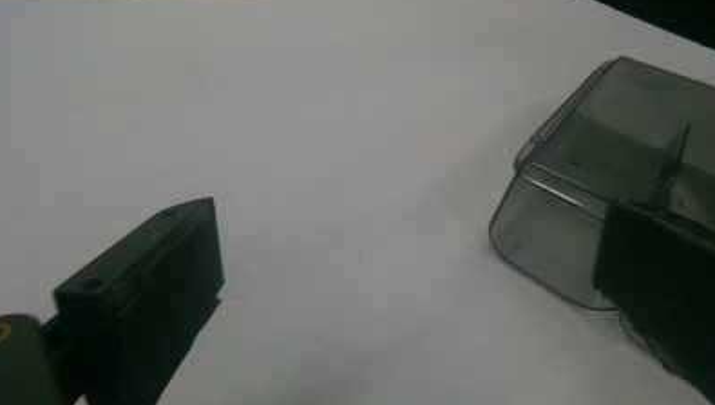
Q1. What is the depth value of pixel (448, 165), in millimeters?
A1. 230 millimeters

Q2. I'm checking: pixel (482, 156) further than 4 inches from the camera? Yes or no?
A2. yes

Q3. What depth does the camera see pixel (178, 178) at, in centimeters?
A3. 19.3 centimeters

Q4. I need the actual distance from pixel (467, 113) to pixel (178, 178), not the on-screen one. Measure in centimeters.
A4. 19.6 centimeters

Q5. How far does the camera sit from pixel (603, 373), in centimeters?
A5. 14.7 centimeters

